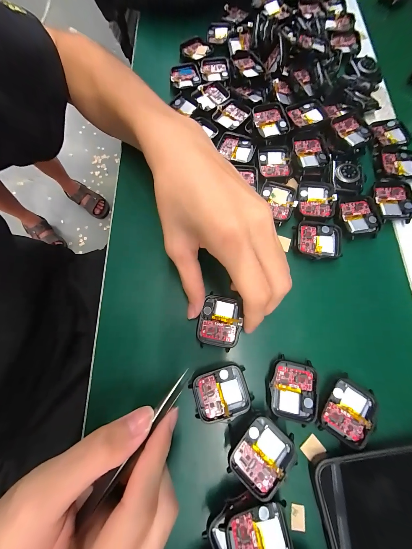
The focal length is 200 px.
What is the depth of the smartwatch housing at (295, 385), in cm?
16.8
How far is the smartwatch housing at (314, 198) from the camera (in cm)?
21.2
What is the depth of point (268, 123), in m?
0.223
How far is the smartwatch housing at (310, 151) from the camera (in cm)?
21.9
